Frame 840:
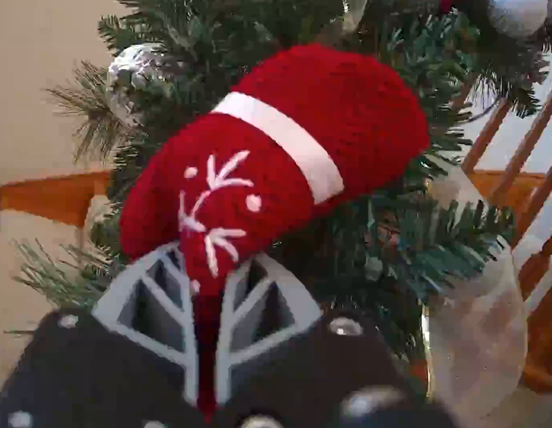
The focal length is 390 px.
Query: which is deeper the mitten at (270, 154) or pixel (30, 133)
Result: pixel (30, 133)
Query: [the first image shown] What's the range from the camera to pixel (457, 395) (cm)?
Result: 22
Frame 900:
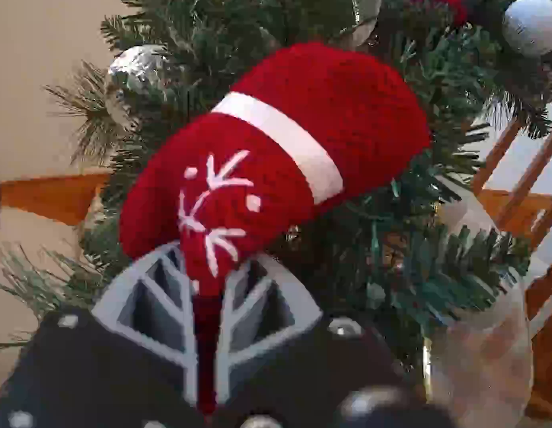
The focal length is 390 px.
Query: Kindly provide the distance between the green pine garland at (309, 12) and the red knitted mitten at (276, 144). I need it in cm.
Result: 14
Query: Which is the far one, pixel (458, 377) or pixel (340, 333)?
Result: pixel (458, 377)
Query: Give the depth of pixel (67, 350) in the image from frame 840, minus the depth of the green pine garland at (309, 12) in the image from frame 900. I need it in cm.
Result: -14
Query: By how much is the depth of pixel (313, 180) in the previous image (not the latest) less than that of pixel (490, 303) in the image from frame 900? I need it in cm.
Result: 8
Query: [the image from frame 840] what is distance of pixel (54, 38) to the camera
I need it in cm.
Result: 122
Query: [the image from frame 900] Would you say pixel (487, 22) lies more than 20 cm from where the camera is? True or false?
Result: true
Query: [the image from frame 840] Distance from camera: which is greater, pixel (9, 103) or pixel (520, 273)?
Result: pixel (9, 103)
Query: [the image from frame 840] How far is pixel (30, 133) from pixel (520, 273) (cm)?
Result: 165
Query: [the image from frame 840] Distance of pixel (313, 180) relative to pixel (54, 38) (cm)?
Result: 152
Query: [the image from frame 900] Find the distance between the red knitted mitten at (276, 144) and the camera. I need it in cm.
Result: 10
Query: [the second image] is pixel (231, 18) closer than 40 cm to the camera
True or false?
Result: true
